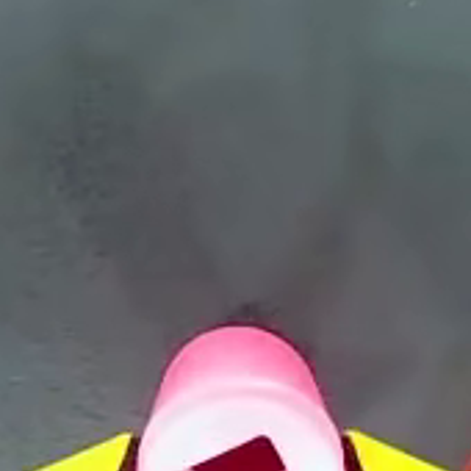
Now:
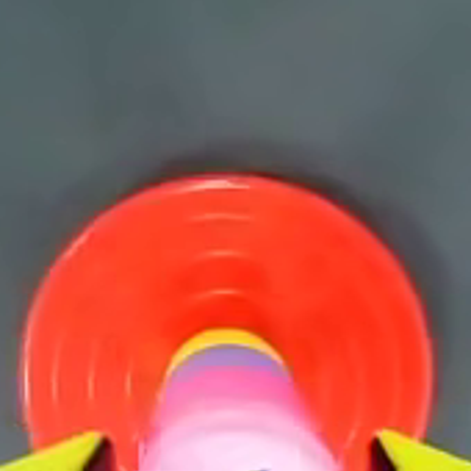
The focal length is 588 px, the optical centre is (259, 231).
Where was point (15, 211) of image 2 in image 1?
out of view
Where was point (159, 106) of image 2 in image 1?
out of view
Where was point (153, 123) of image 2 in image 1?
out of view
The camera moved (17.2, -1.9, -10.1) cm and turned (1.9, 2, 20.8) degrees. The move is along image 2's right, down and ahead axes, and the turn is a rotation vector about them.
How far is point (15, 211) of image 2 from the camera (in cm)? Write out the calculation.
Match in image 1: out of view, so can't triangulate
Depth ≈ 24.4 cm
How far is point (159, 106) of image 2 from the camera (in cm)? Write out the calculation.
Match in image 1: out of view, so can't triangulate
Depth ≈ 25.3 cm
